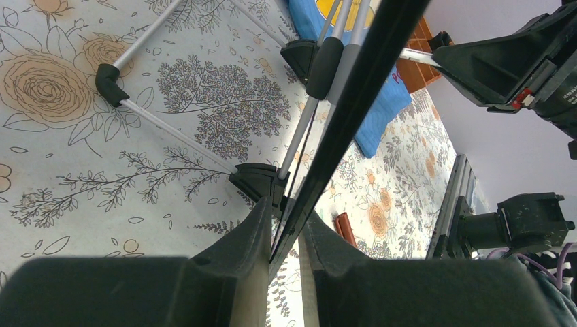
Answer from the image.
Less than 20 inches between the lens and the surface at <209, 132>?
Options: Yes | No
Yes
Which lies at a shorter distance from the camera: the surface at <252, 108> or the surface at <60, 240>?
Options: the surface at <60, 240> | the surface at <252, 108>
the surface at <60, 240>
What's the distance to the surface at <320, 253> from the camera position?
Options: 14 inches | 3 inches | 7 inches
3 inches
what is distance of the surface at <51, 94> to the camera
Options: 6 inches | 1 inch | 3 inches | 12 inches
6 inches
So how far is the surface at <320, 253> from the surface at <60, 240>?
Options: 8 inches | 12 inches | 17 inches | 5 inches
5 inches
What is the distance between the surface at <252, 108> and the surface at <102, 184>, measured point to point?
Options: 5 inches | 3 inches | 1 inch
5 inches
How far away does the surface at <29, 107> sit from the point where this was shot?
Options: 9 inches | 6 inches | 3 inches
6 inches
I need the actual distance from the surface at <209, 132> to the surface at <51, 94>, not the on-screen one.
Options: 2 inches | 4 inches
4 inches
